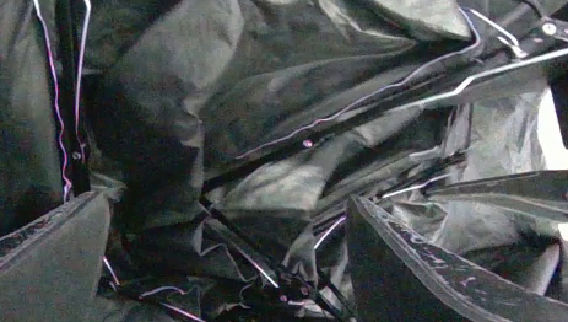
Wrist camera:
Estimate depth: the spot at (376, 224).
12.0 centimetres.
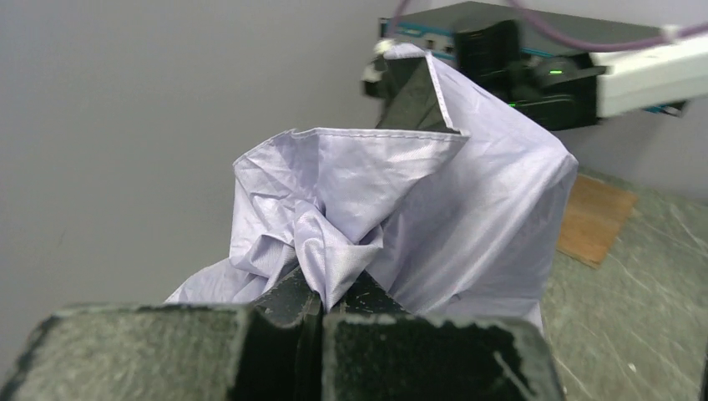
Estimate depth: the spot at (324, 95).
73.3 centimetres.
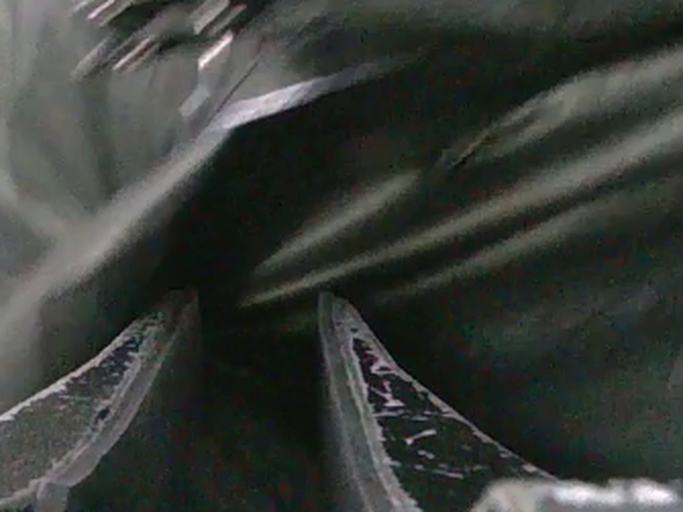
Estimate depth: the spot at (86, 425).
8.8 centimetres.
